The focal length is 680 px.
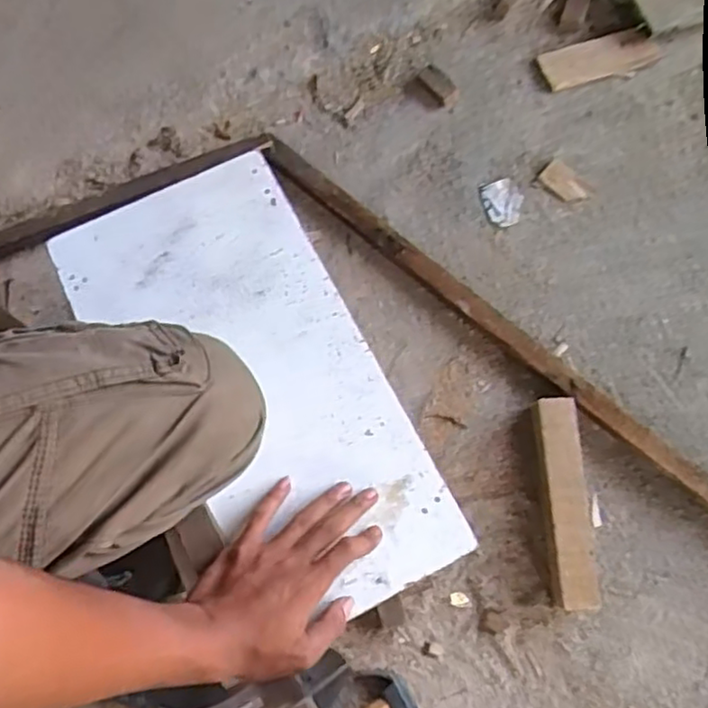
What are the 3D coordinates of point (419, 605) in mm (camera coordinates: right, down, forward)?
(76, 292, 790)

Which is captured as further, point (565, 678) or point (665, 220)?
point (665, 220)

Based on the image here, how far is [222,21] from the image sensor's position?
39.15 inches

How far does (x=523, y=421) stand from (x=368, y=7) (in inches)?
25.26

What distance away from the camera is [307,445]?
0.575m

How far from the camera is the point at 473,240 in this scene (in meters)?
0.921

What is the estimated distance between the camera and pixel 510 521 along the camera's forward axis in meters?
0.812

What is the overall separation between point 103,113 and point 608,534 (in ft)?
2.867

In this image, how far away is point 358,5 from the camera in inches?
39.73

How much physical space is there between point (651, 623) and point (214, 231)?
645 millimetres

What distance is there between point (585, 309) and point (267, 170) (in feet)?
1.520

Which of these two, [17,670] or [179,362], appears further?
[179,362]

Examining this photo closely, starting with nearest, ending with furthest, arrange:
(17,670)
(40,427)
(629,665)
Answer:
(17,670)
(40,427)
(629,665)

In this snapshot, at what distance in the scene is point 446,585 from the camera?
0.798 meters

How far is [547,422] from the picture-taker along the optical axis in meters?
0.799

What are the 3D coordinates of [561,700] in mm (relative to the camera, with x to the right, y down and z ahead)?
(230, 384, 754)

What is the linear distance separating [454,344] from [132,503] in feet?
1.759

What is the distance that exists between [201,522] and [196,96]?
660 mm

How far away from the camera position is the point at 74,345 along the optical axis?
0.427 meters

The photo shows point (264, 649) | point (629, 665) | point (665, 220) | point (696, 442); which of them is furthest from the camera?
point (665, 220)

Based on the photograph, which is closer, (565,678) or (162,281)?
(162,281)

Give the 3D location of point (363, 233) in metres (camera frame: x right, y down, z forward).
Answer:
(0.013, -0.160, 0.908)

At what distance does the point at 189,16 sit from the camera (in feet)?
3.317
